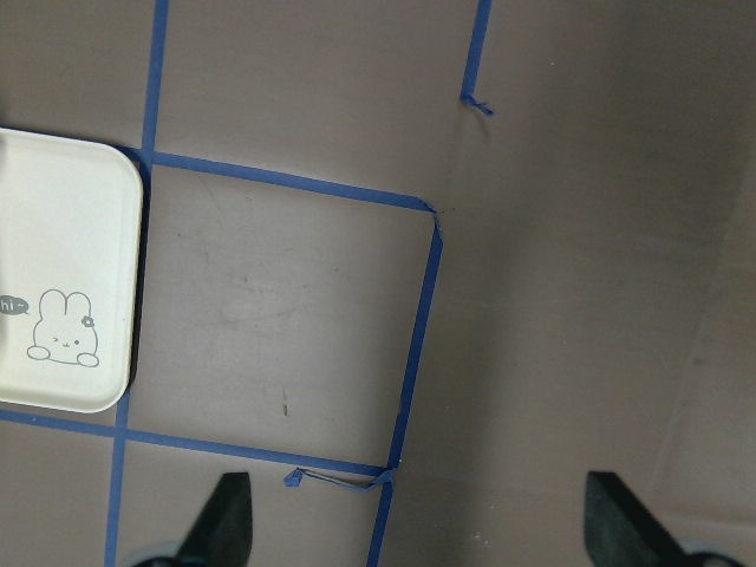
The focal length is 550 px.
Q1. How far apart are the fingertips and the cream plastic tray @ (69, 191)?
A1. Around 40.3 centimetres, I'd say.

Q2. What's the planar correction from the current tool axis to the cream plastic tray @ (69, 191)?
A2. Move 26.4 centimetres left and 10.0 centimetres up.

